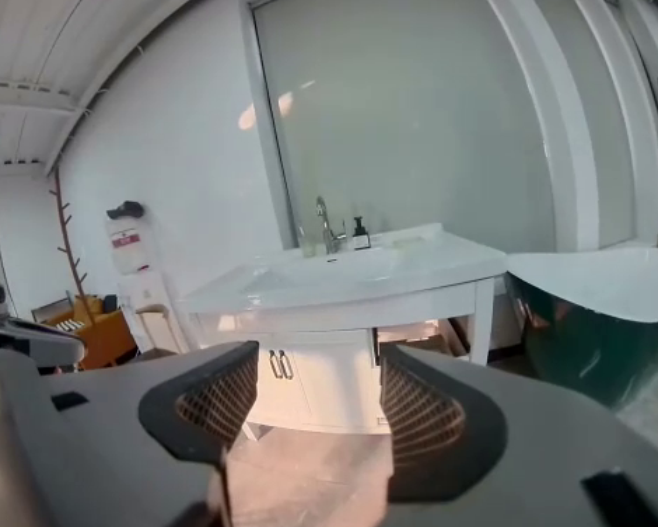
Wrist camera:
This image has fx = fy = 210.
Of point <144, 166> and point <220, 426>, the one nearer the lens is point <220, 426>.
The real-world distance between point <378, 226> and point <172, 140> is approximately 141.0 centimetres.
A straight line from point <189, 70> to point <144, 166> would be 75.2 centimetres long.
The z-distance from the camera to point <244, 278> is 85.3 centimetres.
